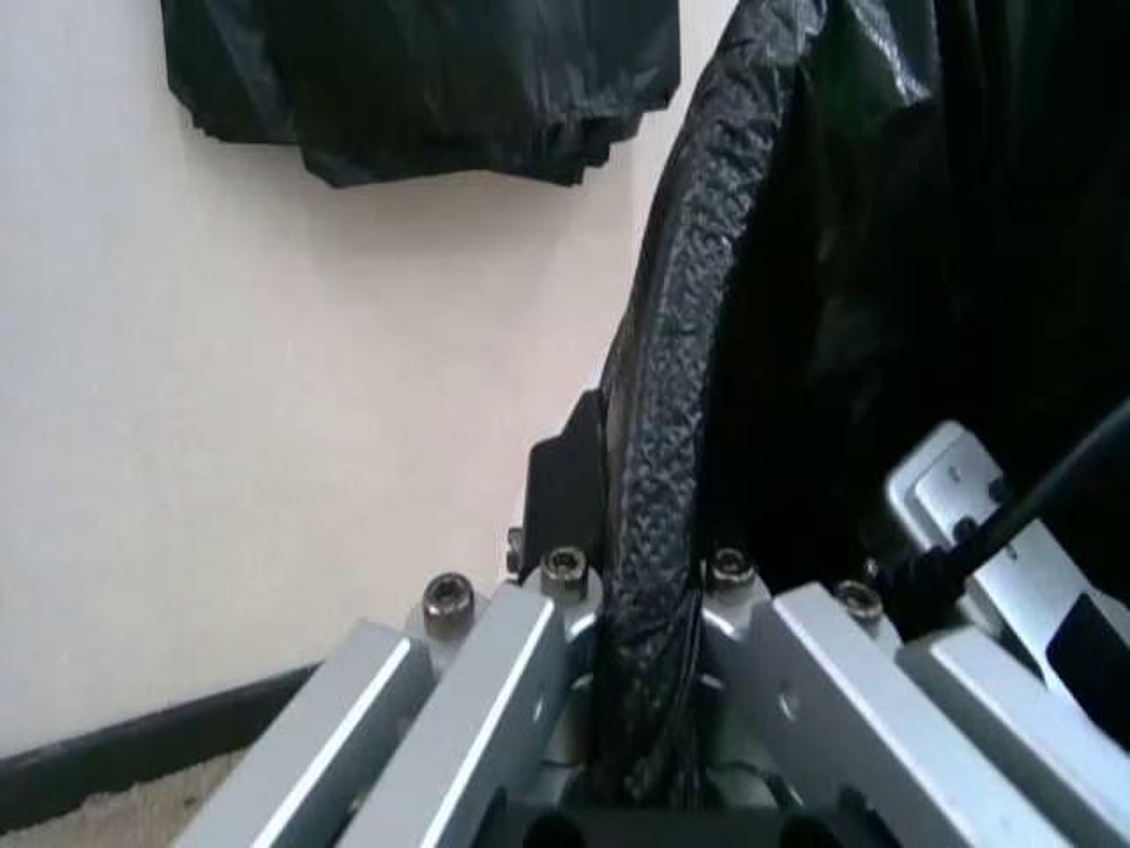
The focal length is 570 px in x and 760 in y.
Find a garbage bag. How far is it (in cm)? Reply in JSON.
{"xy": [391, 89], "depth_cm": 37.5}
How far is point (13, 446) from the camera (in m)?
0.390
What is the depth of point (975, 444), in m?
0.171
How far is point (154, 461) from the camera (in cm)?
43.1
